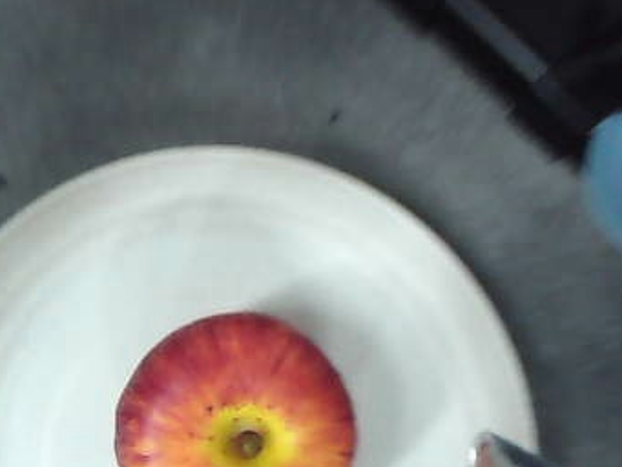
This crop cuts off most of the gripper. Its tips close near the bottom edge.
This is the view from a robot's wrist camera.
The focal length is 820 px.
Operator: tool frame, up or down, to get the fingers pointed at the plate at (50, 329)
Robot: Down.
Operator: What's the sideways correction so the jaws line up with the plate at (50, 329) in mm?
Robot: 59 millimetres left.
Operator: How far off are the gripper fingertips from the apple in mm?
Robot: 81 millimetres.
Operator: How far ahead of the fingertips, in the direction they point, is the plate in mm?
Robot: 138 millimetres.
